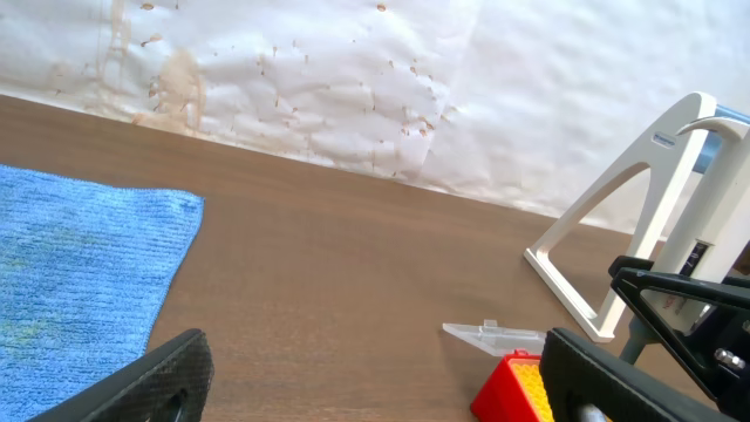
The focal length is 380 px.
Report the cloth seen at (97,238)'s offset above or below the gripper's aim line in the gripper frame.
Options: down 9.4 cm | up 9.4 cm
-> down 9.4 cm
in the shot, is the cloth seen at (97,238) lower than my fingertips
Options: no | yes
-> no
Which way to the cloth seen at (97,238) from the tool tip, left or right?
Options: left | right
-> left
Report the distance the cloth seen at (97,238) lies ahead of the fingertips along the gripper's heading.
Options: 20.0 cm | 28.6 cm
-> 20.0 cm
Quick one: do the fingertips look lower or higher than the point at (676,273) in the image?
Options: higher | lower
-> lower
